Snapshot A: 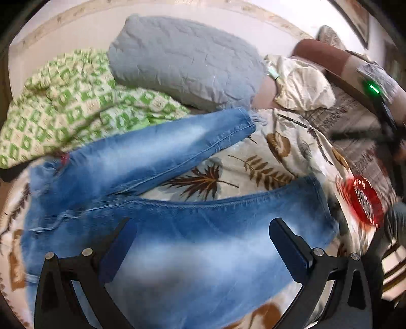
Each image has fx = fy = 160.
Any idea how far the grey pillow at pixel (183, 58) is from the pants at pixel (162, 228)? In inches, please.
18.0
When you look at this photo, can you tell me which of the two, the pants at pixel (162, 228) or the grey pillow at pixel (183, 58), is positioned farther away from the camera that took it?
grey pillow
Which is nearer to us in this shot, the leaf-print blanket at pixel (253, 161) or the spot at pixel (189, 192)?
spot at pixel (189, 192)
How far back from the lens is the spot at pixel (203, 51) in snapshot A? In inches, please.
15.4
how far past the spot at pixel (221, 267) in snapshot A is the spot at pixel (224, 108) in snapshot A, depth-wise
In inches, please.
10.6
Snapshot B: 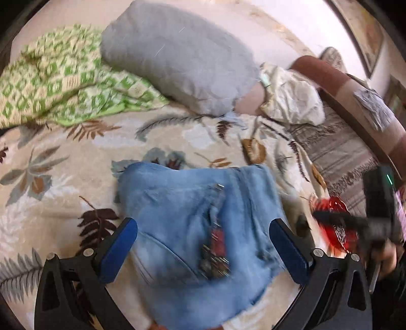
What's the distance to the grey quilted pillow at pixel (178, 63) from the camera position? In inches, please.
13.9
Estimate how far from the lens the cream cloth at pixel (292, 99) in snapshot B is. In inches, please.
24.3
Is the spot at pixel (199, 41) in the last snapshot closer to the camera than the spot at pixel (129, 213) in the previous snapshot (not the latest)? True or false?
False.
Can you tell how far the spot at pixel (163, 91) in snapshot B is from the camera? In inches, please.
16.2
